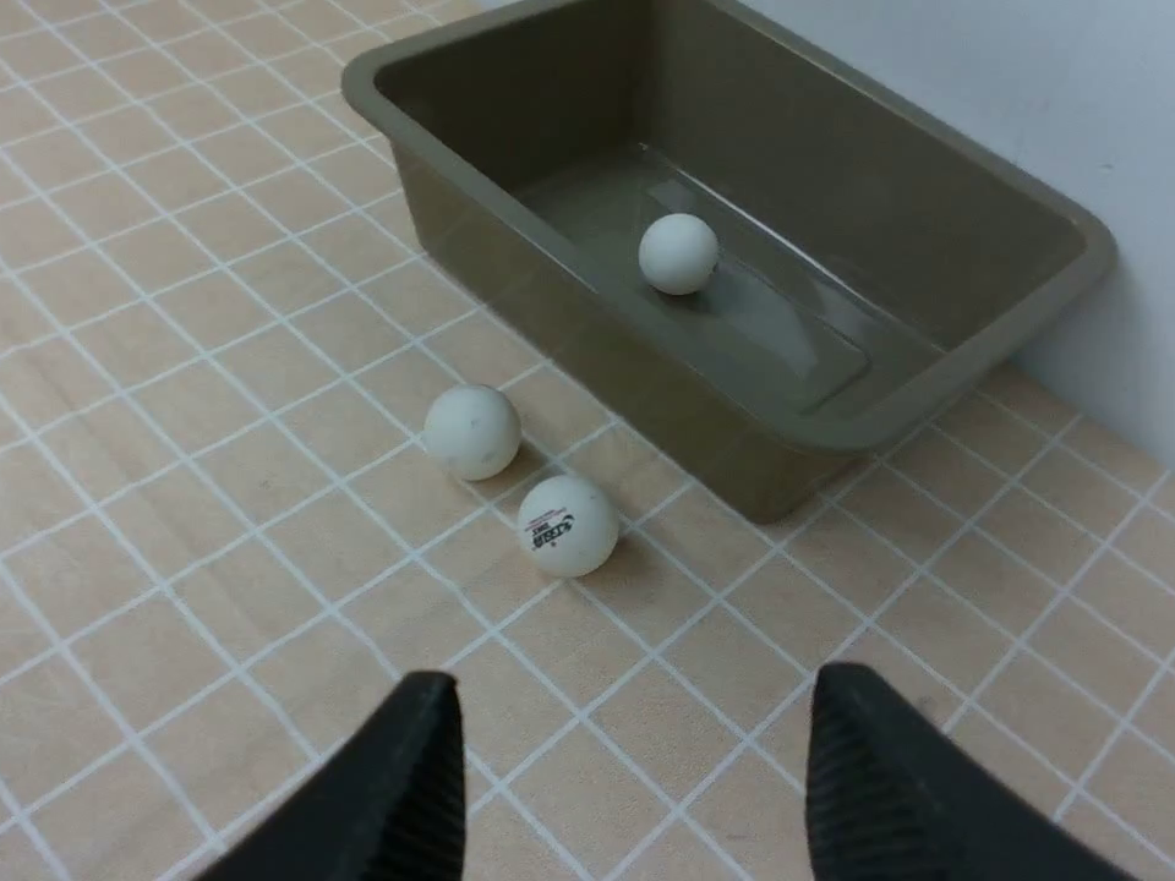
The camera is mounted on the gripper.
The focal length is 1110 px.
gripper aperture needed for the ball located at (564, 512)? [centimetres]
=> around 3.7 centimeters
